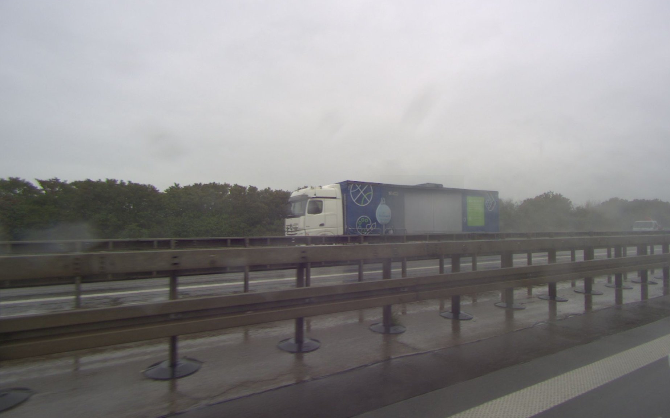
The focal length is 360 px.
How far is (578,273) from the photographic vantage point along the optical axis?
6.46 meters

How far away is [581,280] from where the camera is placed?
7.38m

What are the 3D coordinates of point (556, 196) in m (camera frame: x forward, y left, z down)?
(51.05, -31.86, -1.73)

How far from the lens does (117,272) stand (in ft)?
10.1

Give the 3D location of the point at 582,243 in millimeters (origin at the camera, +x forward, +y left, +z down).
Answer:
(7379, -5161, 691)

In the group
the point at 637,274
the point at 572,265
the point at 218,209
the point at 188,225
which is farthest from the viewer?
the point at 218,209

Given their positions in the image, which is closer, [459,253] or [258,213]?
[459,253]

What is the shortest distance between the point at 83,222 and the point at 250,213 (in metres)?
10.6

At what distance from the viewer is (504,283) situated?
555 cm

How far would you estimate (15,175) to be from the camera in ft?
74.0

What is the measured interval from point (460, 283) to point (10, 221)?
25494 mm

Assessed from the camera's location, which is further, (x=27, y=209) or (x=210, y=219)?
(x=210, y=219)

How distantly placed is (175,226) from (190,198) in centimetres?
223

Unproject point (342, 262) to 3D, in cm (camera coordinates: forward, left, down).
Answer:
(430, -9, 62)

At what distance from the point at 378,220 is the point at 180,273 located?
18.4 metres

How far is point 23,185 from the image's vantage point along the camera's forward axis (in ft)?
74.4

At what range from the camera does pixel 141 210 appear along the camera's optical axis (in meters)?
24.4

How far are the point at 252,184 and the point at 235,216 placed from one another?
3.17 m

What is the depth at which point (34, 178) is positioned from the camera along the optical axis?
75.4 ft

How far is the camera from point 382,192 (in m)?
21.6

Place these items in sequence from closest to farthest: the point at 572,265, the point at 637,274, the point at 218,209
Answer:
the point at 572,265
the point at 637,274
the point at 218,209

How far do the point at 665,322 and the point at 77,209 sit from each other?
96.0 feet

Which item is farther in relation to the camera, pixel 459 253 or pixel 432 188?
pixel 432 188
